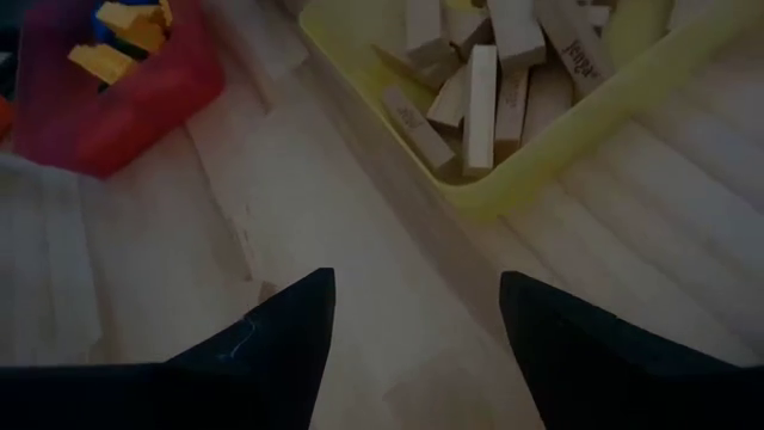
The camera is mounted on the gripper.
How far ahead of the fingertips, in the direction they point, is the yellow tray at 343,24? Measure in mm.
215 mm

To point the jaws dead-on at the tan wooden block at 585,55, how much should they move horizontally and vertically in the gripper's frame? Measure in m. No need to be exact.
0.10 m to the right, 0.06 m up

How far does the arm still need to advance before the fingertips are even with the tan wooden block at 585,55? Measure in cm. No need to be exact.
13 cm

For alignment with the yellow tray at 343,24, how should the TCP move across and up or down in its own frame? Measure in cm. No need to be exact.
4 cm to the left, 9 cm up

